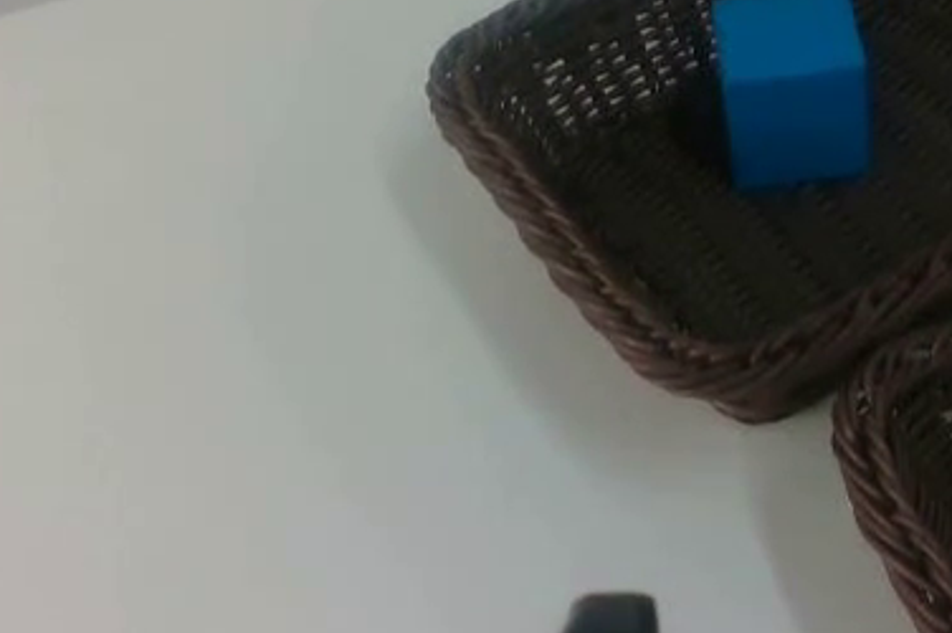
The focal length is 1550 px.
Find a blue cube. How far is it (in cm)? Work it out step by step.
Location: (791, 84)
Opposite edges: (723, 96), (866, 78)
Apparent size = √((866 − 723)² + (96 − 78)²) = 144 px
True size ≈ 4.9 cm
Depth = focal length × true size ÷ apparent size = 1550 × 4.9 ÷ 144 = 52.7 cm
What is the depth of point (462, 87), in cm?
52.8
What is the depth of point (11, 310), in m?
0.572
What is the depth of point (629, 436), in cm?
51.6
